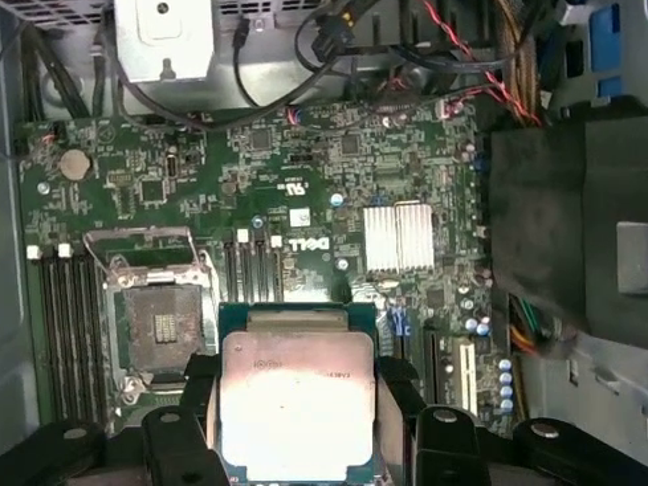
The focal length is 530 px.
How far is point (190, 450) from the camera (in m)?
0.093
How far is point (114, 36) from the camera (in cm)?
27.6
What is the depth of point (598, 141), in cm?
22.5
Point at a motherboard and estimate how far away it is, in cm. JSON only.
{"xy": [341, 201], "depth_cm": 34.7}
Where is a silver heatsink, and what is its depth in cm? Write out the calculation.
Location: (396, 231)
Endpoints: (365, 240), (433, 236)
Apparent size = √((433 − 365)² + (240 − 236)²) = 68 px
Physical size ≈ 4.4 cm
Distance = focal length × physical size / apparent size = 530 × 4.4 / 68 = 34.3 cm
